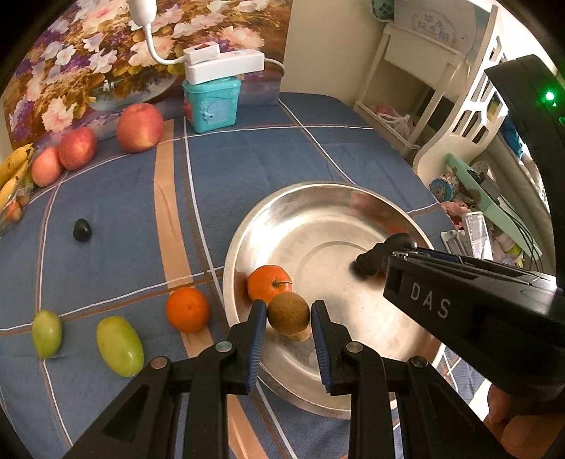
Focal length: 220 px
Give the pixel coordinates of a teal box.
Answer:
column 212, row 104
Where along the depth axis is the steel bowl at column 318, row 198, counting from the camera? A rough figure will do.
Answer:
About 23 centimeters.
